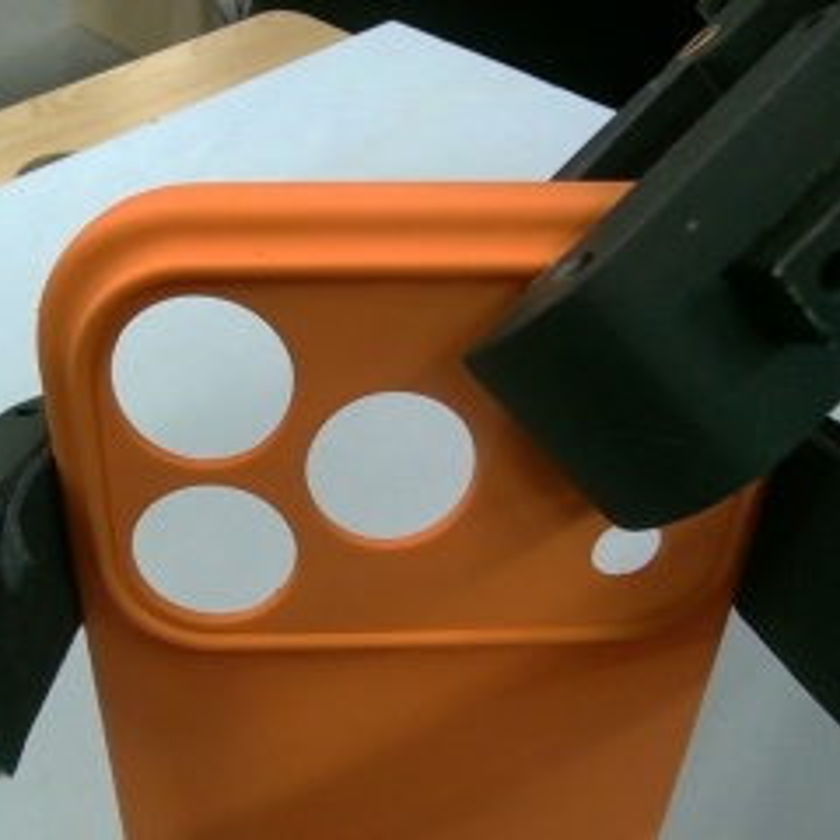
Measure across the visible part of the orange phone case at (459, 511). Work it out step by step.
True size ≈ 7.6 cm
Edge pixels: (68, 511), (754, 511)
Size in pixels = 754 − 68 = 686 px
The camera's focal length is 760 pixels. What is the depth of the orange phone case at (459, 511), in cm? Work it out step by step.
Depth = focal length × true size / size in pixels = 760 × 7.6 / 686 = 8.4 cm
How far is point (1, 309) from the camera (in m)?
0.300
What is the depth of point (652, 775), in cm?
10.0
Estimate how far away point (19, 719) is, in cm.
7.6
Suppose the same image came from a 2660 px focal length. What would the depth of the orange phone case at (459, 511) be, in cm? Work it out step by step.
Depth = focal length × true size / size in pixels = 2660 × 7.6 / 686 = 29.5 cm
